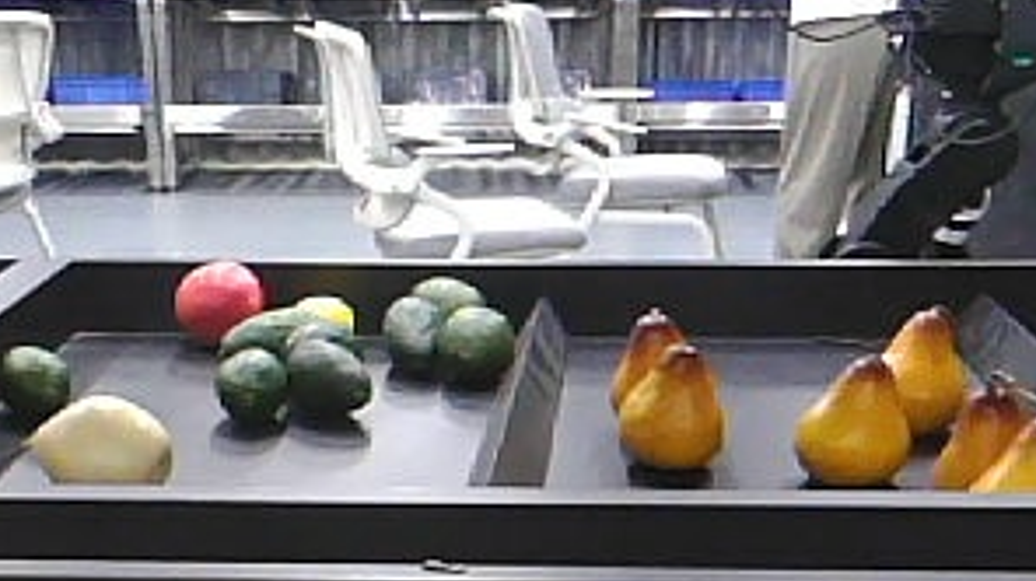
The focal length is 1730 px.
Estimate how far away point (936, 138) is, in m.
2.537
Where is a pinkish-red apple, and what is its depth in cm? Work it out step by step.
Pixel: (215, 295)
Endpoints: (179, 325), (249, 273)
Apparent size = √((249 − 179)² + (325 − 273)²) = 87 px
True size ≈ 8.0 cm
Depth = focal length × true size ÷ apparent size = 1730 × 8.0 ÷ 87 = 159.1 cm
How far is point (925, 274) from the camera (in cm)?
159.0
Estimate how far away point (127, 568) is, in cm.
86.3
